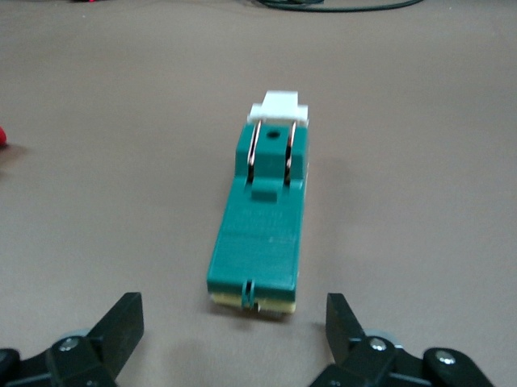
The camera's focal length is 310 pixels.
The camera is 16 centimetres above the table.
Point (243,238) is 3 centimetres above the table.
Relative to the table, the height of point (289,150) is 4 centimetres.
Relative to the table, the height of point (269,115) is 5 centimetres.
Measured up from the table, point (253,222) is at 3 centimetres.
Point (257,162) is 4 centimetres above the table.
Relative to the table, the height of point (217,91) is 0 centimetres.
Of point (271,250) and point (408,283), point (408,283) is lower.
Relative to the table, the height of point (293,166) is 4 centimetres.
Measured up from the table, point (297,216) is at 3 centimetres.
